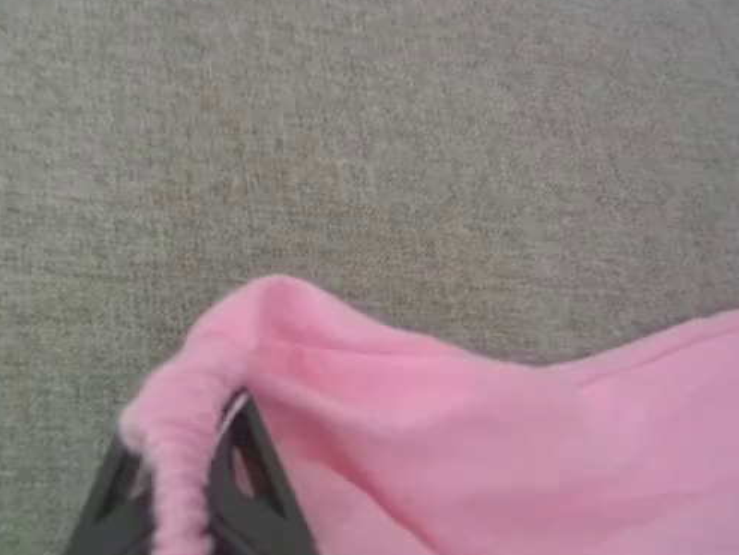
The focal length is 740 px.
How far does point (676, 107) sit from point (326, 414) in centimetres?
14.2

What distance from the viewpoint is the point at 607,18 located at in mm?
217

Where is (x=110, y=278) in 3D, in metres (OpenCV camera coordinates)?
(-0.044, 0.000, 0.120)

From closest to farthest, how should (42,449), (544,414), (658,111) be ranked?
(42,449) → (544,414) → (658,111)

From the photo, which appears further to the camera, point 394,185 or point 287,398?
point 394,185

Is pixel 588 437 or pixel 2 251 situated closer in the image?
pixel 2 251

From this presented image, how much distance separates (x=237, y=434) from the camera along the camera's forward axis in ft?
0.299

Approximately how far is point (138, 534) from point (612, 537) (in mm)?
94

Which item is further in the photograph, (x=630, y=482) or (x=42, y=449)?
(x=630, y=482)

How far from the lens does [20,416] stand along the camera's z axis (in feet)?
0.345

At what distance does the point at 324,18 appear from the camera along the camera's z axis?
0.554 feet

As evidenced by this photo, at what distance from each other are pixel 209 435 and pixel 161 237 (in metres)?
0.052

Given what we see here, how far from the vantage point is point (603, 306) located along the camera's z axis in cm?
16.7

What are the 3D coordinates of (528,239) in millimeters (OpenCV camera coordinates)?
(32, -8, 165)

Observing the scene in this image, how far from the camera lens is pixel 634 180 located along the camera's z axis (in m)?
0.189

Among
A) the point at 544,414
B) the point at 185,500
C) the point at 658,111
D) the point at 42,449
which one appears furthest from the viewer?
the point at 658,111

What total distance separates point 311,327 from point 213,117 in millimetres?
49

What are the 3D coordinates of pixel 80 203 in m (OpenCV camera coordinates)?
(-0.050, -0.013, 0.123)

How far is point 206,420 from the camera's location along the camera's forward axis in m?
0.088

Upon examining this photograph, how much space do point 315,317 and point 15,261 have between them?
2.00 inches

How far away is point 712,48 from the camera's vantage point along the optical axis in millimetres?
233

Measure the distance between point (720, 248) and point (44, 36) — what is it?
0.522 ft

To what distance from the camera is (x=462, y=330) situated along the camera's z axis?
0.148 m
